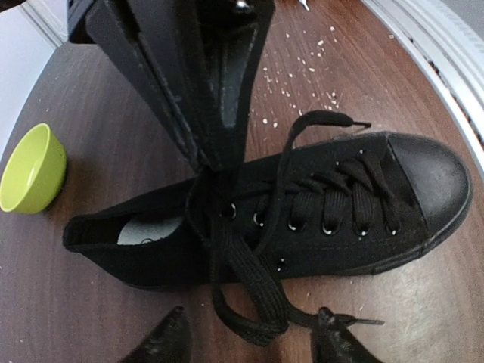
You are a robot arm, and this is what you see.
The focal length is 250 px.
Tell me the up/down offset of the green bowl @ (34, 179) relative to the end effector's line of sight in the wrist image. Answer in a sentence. The TCP, moving up or down in the tool frame to center on the green bowl, needs to go 16 mm up.
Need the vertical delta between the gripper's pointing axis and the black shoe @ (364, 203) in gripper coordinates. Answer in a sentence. The tool-frame vertical offset from the gripper line to the black shoe @ (364, 203) comes out to 33 mm up.
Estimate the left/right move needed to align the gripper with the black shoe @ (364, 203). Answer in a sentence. Measured left/right from the fingertips, the black shoe @ (364, 203) sits 54 mm right.
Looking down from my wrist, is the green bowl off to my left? Yep
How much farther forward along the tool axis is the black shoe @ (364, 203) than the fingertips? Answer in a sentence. Depth-wise, along the approach, the black shoe @ (364, 203) lies in front of the fingers by 38 mm.
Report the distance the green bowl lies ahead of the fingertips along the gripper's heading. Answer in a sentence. The fingertips would draw level with the green bowl after a forward move of 114 mm.
